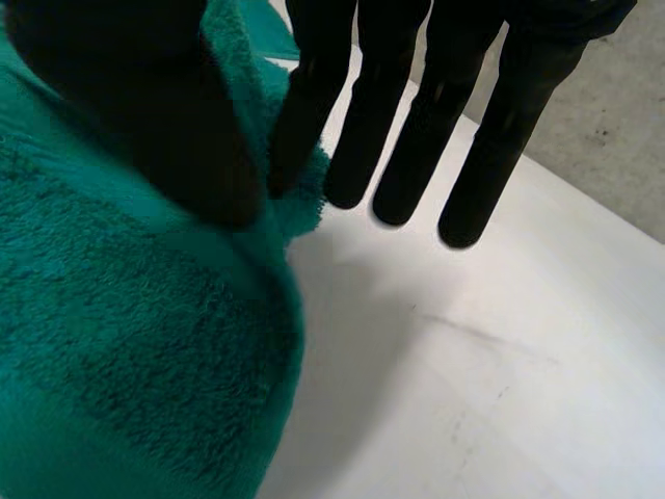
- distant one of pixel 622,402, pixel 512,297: pixel 512,297
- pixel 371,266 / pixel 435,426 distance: 8 centimeters
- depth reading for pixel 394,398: 14 centimeters
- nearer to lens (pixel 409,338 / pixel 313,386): pixel 313,386
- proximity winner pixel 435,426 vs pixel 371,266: pixel 435,426
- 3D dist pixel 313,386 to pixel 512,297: 15 centimeters
